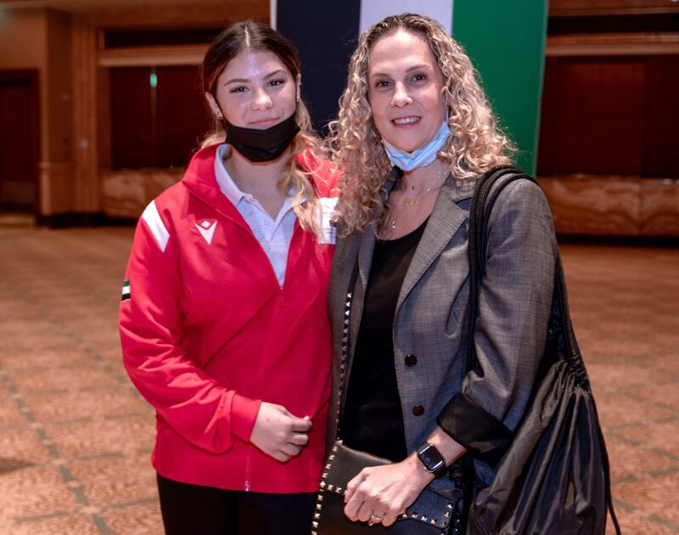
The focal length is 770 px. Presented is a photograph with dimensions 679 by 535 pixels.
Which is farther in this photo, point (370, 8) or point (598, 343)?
point (598, 343)

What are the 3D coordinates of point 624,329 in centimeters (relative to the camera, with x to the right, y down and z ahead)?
(254, 55, 687)

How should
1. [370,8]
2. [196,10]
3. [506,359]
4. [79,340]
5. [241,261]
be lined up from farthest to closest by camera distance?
[196,10] → [79,340] → [370,8] → [241,261] → [506,359]

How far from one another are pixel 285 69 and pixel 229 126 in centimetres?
20

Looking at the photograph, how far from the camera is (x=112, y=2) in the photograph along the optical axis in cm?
1441

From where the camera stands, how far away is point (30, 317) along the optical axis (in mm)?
7168

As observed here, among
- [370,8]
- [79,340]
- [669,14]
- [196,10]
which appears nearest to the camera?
[370,8]

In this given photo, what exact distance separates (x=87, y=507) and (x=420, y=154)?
246 centimetres

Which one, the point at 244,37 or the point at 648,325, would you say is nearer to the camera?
the point at 244,37

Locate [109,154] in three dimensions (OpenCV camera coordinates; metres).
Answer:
(-4.75, -2.34, 15.89)

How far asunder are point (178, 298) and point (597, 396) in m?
3.79

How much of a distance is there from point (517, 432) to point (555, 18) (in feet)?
41.4

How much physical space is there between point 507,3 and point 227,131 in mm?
981

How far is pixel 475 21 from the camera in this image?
7.59 ft

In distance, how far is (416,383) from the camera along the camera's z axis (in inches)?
61.2

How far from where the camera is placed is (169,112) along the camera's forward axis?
607 inches

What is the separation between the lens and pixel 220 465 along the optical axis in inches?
71.4

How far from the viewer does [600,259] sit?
11.3m

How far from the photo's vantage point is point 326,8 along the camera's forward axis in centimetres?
243

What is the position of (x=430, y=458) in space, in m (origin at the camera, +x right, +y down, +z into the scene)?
(0.18, 0.37, 1.50)

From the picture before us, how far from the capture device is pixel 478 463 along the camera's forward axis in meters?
1.54

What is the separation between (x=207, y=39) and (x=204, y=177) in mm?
13536

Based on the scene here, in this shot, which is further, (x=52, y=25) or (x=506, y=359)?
(x=52, y=25)
